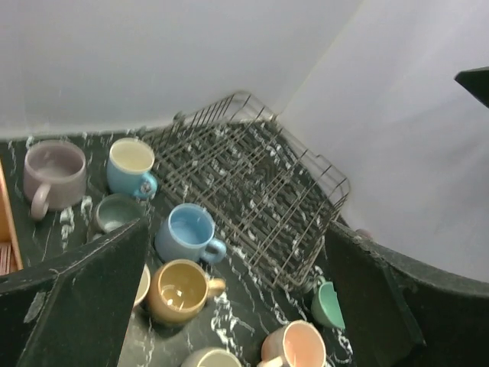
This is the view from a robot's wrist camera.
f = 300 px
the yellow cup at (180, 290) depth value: 0.544m
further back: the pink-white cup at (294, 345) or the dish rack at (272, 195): The dish rack
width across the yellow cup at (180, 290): 0.105m
